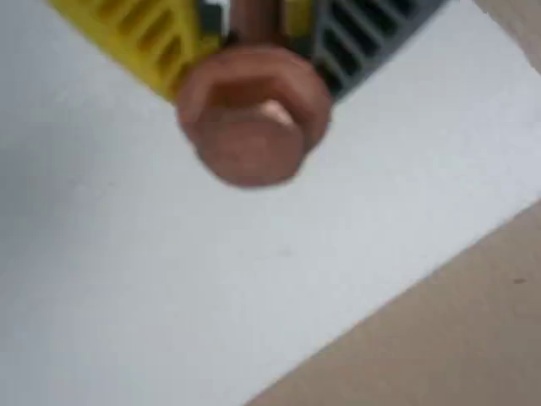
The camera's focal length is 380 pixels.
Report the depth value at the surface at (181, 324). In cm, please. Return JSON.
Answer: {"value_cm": 29.5}
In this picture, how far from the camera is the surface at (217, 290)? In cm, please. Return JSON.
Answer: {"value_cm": 29.8}
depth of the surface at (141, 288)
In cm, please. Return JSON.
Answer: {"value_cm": 30.1}
